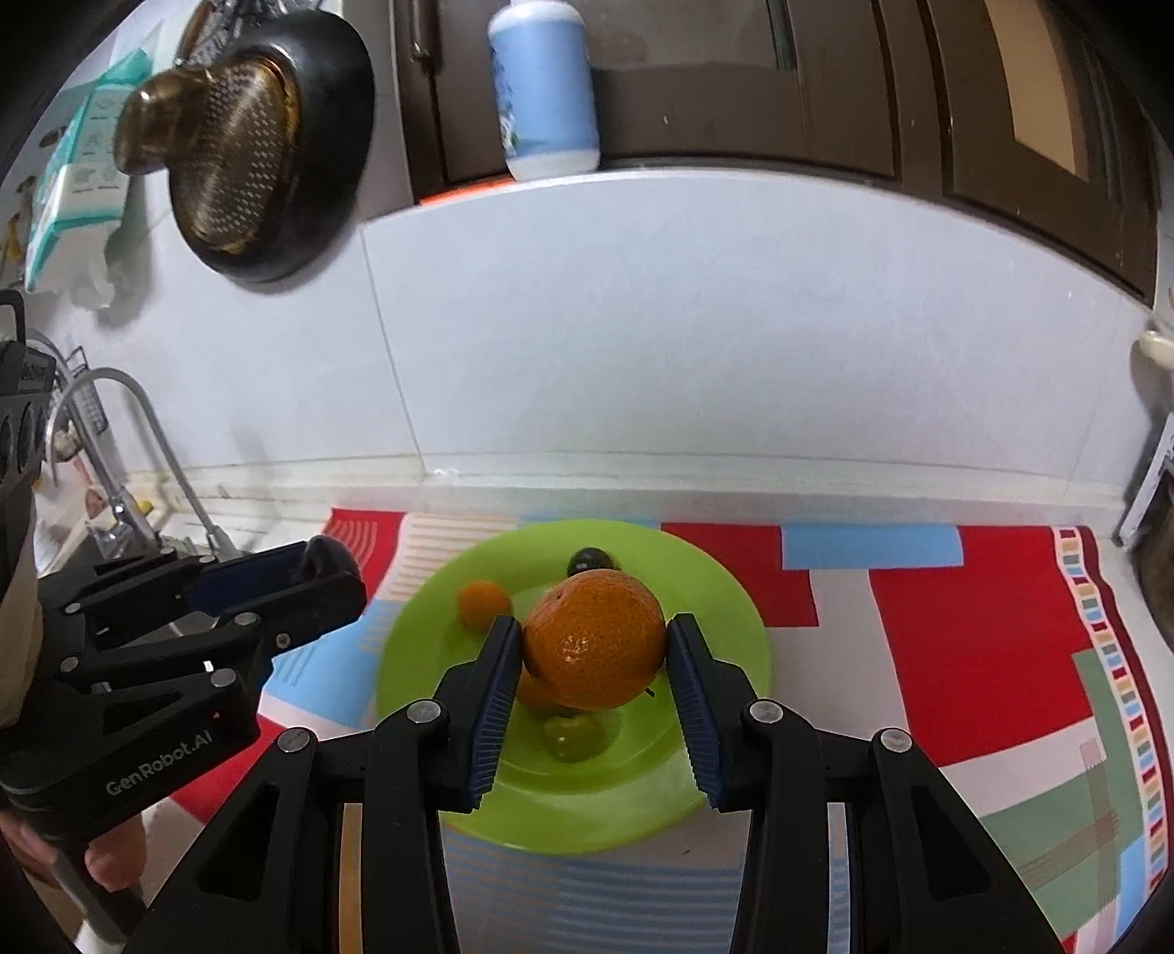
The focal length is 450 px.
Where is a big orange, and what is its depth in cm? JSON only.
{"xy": [593, 641], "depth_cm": 10.6}
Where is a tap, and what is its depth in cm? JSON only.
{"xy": [221, 544], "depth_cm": 32.5}
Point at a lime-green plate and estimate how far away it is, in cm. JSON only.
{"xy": [548, 806], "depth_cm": 17.1}
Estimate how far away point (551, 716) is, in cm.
20.1
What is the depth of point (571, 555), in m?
0.298
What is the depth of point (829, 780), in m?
0.062
